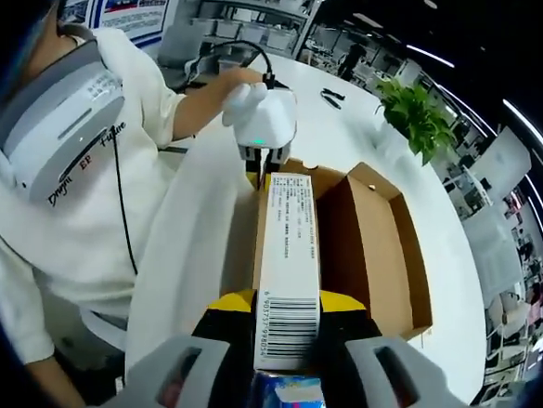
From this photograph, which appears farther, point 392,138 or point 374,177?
point 392,138

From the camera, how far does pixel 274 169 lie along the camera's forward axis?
0.317 m

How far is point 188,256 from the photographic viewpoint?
27.6 centimetres

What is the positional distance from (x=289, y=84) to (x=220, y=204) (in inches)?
31.41

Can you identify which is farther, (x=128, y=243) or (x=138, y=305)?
(x=128, y=243)

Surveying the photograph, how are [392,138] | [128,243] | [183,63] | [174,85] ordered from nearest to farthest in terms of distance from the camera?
1. [128,243]
2. [392,138]
3. [174,85]
4. [183,63]

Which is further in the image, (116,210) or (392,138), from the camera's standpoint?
(392,138)

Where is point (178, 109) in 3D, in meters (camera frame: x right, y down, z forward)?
(-0.184, -0.185, 0.322)

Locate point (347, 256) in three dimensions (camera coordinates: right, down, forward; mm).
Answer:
(119, 82, 285)

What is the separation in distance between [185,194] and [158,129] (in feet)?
0.480

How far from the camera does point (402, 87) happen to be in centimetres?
48.9

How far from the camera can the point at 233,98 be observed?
177mm

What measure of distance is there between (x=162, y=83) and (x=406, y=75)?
19.347ft

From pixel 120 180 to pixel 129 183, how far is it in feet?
0.063

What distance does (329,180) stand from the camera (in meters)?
0.363

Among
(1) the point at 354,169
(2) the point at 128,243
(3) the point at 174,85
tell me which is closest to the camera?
(2) the point at 128,243

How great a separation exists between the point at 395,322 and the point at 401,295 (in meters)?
0.055

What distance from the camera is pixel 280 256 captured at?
86 mm

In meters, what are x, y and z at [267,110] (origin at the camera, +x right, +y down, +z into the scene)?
(-0.005, -0.099, 0.190)

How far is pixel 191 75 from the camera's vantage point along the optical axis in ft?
4.541

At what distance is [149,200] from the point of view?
0.912 ft

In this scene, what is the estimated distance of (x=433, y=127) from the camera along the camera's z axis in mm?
461

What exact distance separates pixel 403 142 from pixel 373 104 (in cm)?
87.9
